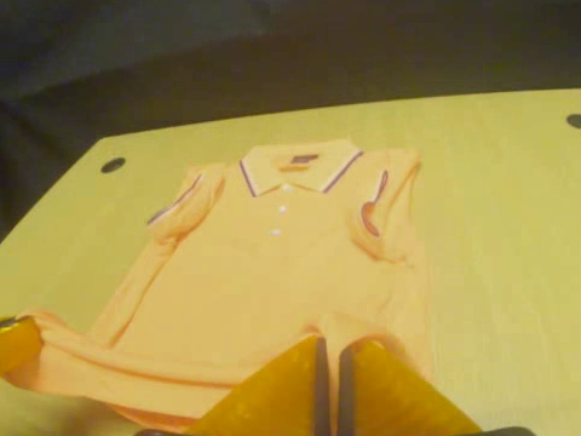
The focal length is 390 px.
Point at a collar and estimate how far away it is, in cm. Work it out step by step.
Position in the image: (309, 166)
Opposite edges: (242, 172), (350, 164)
Span in the image = sqrt((350 - 242)^2 + (172 - 164)^2) = 108 px
True span: about 15.5 cm
Distance = focal length * true span / span in the image = 390 * 15.5 / 108 = 56.0 cm
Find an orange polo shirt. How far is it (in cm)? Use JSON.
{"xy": [282, 257], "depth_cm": 39.9}
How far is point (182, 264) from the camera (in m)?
0.40
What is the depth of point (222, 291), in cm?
36.6
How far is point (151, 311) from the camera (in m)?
0.35
